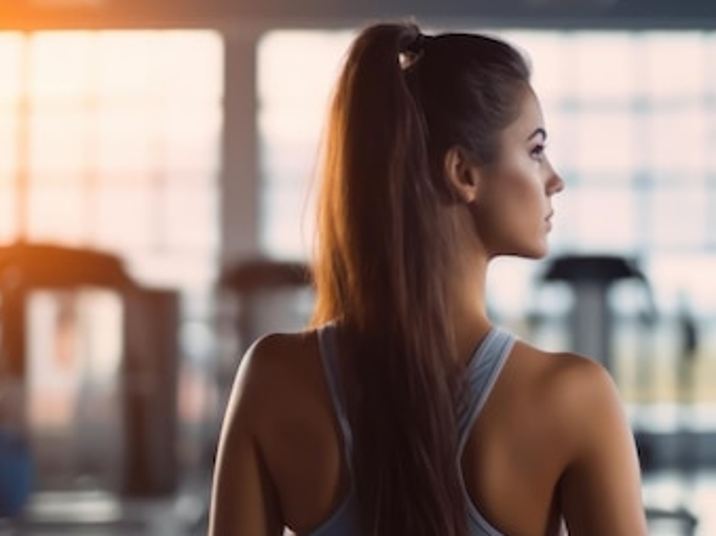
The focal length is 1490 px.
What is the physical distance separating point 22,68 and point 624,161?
372 cm

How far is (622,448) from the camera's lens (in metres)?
0.92

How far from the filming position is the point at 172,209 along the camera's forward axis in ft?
29.7

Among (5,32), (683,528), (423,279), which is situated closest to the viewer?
(423,279)

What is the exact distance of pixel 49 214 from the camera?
360 inches

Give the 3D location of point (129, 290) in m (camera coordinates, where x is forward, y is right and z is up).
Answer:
(5.96, -0.90, -0.09)

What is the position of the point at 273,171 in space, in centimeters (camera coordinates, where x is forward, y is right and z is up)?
(888, -50, 57)

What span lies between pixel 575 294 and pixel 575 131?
1.36 meters

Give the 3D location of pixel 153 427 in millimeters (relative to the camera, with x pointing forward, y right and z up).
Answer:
(6924, -936, -731)

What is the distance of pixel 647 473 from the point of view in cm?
790

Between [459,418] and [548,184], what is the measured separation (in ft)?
0.55

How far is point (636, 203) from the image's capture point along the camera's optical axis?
30.3 ft

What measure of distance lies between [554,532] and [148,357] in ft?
19.8

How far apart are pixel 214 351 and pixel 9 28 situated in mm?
2088

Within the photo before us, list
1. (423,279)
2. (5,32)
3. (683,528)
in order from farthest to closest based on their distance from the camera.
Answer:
(5,32) > (683,528) > (423,279)

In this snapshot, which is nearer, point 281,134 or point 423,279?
point 423,279

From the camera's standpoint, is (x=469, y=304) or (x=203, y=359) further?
(x=203, y=359)

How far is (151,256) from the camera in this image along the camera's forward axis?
355 inches

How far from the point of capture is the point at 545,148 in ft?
3.29

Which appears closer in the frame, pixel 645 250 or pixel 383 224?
pixel 383 224

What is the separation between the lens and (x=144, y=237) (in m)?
9.08

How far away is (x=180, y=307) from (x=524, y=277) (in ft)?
9.21

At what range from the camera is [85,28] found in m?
8.44
